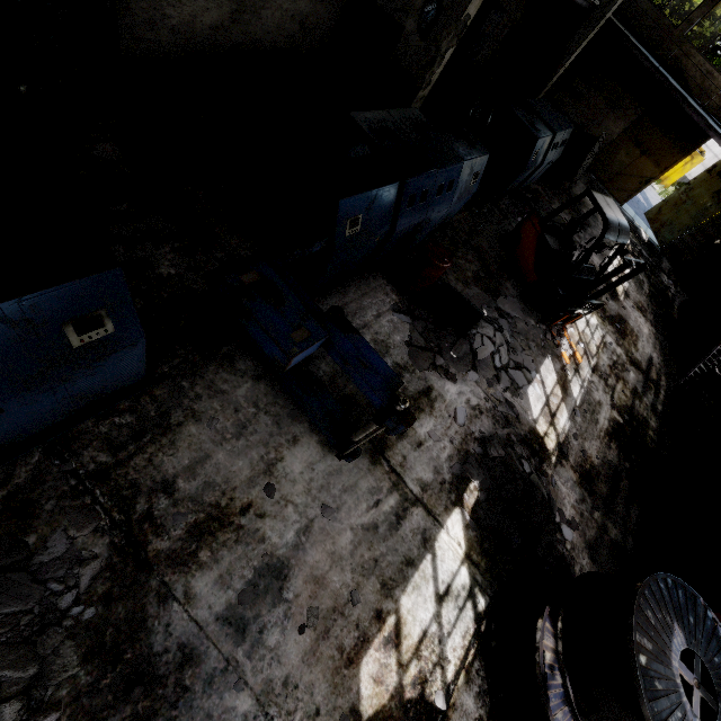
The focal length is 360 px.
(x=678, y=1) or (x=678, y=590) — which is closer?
(x=678, y=590)

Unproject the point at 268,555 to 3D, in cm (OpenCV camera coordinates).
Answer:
(-105, 223, 411)

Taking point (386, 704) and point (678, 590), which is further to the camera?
point (678, 590)

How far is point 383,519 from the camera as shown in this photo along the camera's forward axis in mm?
4953

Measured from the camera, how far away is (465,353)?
7.15m

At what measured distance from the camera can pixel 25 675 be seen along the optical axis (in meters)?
2.90

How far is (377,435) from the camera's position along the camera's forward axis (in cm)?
551

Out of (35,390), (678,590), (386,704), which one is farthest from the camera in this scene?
(678,590)

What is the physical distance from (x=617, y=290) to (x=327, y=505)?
13.2 metres

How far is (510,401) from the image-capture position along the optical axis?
732 centimetres

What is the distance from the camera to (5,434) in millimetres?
3215

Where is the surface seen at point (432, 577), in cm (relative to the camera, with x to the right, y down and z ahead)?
(97, 295, 491)

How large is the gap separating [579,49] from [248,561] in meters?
19.5

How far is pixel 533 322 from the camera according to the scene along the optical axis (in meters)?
9.09

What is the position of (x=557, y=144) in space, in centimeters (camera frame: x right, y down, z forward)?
(645, -708, 1183)

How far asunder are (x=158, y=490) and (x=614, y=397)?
1032 centimetres

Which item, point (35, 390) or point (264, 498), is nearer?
point (35, 390)

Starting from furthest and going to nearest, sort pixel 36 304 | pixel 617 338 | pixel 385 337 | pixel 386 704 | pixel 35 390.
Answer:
pixel 617 338 → pixel 385 337 → pixel 386 704 → pixel 35 390 → pixel 36 304

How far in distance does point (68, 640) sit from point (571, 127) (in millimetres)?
16924

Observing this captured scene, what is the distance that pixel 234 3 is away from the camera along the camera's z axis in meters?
7.11

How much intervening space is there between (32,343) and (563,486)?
809cm

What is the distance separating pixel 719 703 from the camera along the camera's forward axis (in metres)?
3.92

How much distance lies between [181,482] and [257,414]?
1.18 metres
